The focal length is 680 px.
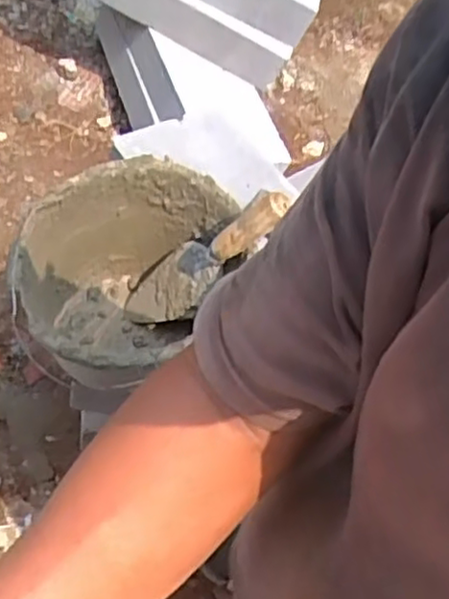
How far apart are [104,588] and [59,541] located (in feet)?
0.095

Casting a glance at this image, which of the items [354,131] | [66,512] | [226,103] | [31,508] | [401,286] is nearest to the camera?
[401,286]

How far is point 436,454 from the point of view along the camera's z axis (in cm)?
24.4

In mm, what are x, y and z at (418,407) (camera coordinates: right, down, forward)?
(69, 38, 247)

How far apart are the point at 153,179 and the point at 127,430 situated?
56.3cm

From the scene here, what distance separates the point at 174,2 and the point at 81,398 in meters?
0.830

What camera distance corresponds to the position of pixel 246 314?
31.2 centimetres

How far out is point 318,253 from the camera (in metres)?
0.272

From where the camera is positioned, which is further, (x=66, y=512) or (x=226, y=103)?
(x=226, y=103)

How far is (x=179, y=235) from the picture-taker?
896mm

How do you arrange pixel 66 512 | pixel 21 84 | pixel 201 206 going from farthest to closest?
pixel 21 84, pixel 201 206, pixel 66 512

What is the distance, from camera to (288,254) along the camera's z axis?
11.42 inches

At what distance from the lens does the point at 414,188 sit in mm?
223

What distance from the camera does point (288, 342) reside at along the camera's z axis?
0.939ft

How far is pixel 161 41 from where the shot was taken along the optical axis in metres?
1.392

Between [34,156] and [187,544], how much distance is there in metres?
1.346

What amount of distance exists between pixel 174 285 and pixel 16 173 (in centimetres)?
78.8

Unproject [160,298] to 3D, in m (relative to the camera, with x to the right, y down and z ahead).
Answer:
(-0.084, -0.002, 0.900)

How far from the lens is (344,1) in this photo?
6.220 ft

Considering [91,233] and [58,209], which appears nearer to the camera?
[58,209]

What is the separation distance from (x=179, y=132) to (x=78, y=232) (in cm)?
25.4

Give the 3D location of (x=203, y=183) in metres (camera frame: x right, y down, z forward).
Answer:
(-0.026, -0.143, 0.836)

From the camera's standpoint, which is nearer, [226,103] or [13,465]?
[13,465]
